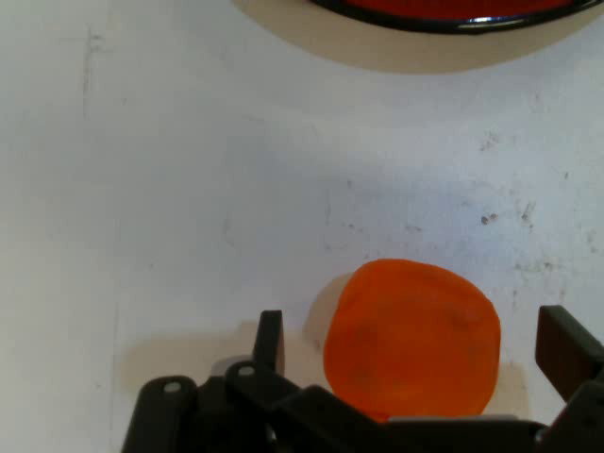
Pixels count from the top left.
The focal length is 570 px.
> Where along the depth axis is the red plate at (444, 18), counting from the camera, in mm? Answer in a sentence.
In this image, the depth of the red plate at (444, 18) is roughly 214 mm.
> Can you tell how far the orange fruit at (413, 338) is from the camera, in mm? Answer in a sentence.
From where the picture was taken, the orange fruit at (413, 338) is about 194 mm away.
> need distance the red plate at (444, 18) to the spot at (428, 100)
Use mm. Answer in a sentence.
As the crow flies, the red plate at (444, 18) to the spot at (428, 100) is 43 mm.
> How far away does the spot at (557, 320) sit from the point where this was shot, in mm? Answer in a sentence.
The image puts the spot at (557, 320) at a depth of 158 mm.
